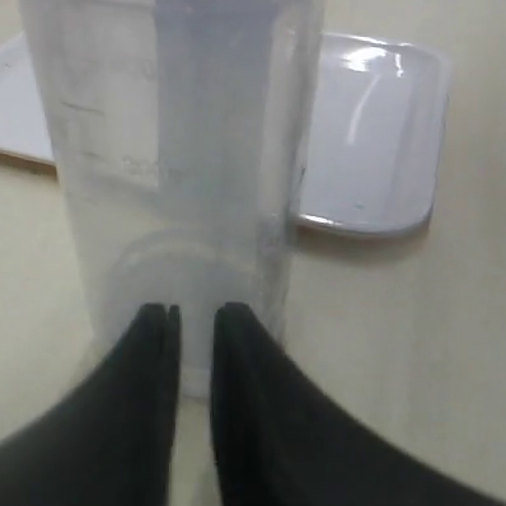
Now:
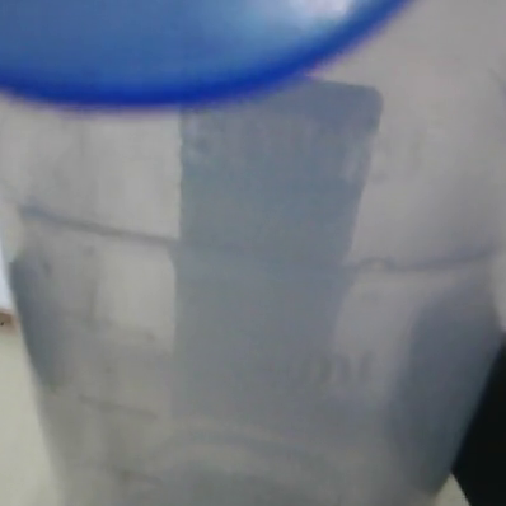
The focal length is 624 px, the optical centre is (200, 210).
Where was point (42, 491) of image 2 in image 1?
[63, 267]
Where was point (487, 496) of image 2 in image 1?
on the gripper
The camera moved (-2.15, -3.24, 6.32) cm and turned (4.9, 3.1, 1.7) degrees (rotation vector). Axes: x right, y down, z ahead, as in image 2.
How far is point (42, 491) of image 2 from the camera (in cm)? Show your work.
In image 1: (63, 267)
Lens distortion: small
With the camera's turn undone = (63, 267) rotated by (-4.9, -3.1, -1.7) degrees = (28, 327)
Shift in y = 327 - 491 = -164 px
Pixels from centre = 327 - 210 = 117 px
Depth = (focal length * move down - pixels from centre * move ahead) / shift = (624 * (-3.24) - 117 * 6.32) / (-164) = (-2021.76 - 739.44) / (-164) = -2761.2 / (-164) = 16.8 cm
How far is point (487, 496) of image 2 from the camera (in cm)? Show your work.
In image 1: it moves with the camera, so can't triangulate
Estimated depth: about 9.2 cm
